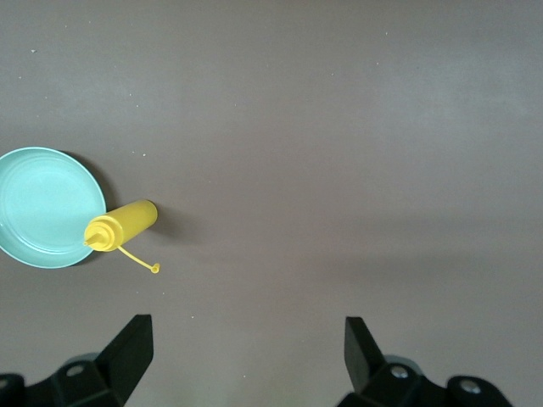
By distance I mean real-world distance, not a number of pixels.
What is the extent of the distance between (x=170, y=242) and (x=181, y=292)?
9.3cm

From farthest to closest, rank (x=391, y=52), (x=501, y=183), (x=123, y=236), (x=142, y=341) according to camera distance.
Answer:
(x=501, y=183) → (x=391, y=52) → (x=123, y=236) → (x=142, y=341)

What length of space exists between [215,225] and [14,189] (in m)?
0.332

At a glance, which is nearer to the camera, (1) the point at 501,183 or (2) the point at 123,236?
(2) the point at 123,236

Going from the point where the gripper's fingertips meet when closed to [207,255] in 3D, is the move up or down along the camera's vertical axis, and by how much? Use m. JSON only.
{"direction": "down", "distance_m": 0.028}

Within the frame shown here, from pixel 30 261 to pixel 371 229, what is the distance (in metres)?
0.571

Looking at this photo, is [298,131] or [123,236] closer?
[123,236]

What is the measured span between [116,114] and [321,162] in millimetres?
338

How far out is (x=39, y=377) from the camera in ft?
1.978

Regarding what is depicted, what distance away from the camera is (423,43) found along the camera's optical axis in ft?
1.669

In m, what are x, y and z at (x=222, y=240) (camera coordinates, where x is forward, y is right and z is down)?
(0.560, -0.087, 0.060)

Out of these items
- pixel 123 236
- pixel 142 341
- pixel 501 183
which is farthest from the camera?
pixel 501 183

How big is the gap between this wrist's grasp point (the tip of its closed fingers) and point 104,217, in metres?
0.322

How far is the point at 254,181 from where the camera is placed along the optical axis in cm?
54.2

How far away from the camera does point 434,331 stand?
1.965ft

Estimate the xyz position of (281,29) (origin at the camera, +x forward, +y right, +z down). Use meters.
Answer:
(0.501, 0.012, -0.270)

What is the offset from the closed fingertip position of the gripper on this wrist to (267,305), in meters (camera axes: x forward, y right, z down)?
(0.420, 0.000, 0.120)

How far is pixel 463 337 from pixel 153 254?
1.905 ft

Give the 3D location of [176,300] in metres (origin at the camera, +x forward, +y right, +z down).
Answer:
(0.580, -0.173, 0.170)

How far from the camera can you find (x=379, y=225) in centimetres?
56.1

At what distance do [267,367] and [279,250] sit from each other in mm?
229

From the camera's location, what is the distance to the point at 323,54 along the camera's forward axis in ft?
1.669

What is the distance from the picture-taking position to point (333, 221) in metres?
0.558

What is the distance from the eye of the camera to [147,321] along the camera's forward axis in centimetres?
14.3

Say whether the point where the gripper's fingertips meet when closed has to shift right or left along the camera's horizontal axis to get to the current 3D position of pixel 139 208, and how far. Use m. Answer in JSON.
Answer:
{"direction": "left", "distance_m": 0.191}

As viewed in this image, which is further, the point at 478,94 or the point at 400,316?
the point at 400,316

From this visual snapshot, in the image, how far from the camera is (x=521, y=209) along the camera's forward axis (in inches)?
22.04
